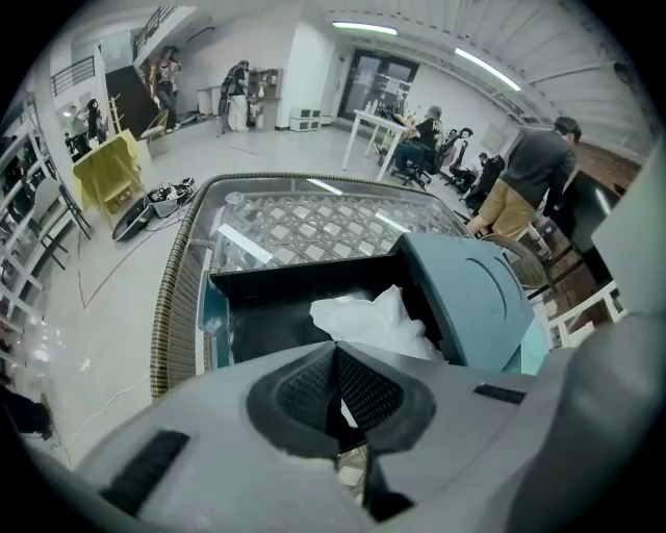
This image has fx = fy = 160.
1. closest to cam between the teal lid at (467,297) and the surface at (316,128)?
teal lid at (467,297)
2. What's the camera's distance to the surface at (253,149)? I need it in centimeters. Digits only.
187.0
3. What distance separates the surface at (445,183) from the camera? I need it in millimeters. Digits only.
3176
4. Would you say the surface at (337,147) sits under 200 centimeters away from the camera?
No
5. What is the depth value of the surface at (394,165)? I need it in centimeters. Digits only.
230.9
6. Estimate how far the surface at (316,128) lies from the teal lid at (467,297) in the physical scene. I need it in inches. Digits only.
186.0
